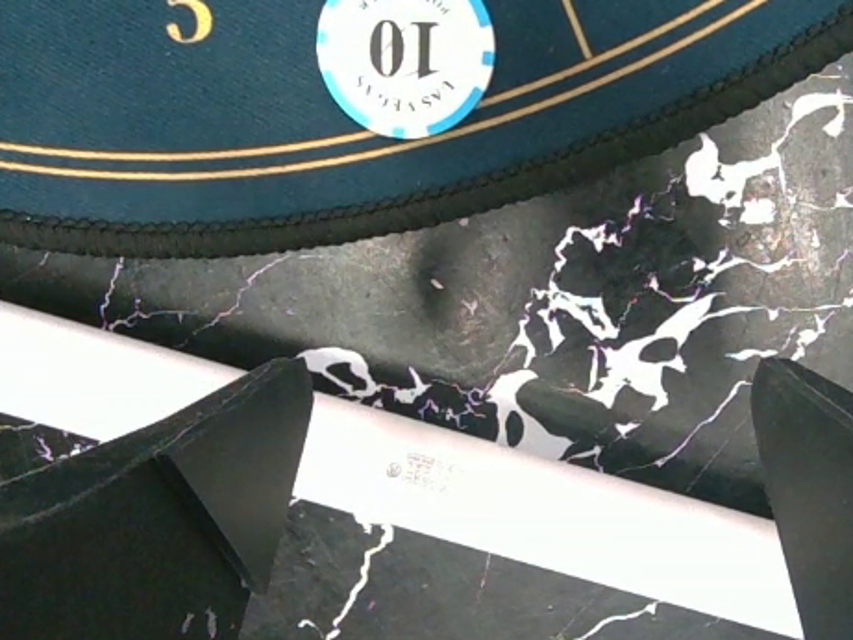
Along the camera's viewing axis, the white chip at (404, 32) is 7 inches out.
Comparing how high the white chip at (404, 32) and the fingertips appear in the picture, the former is higher.
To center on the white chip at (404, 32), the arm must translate left.
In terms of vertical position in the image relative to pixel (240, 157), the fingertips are further down.
